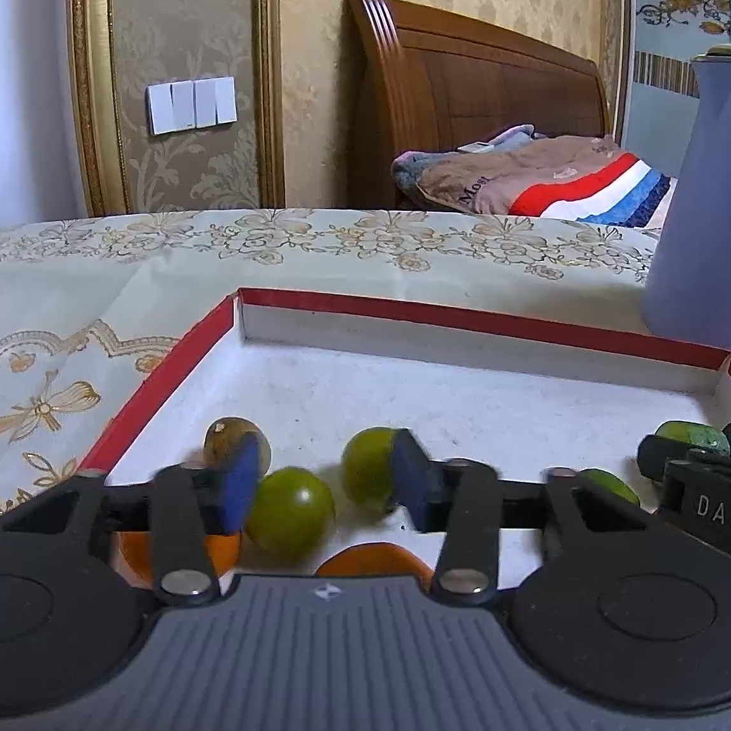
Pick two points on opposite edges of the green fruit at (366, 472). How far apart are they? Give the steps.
Actual size ~ 3.1 cm
Edges: (365, 508), (368, 428)
Apparent size = sqrt((368 - 365)**2 + (508 - 428)**2) = 80 px
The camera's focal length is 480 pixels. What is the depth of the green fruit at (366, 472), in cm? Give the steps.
Depth = focal length * actual size / apparent size = 480 * 3.1 / 80 = 18.6 cm
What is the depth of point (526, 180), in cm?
93.7
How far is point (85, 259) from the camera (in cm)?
40.4
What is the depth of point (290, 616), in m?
0.054
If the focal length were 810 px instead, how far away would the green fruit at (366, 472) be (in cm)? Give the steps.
Depth = focal length * actual size / apparent size = 810 * 3.1 / 80 = 31.4 cm
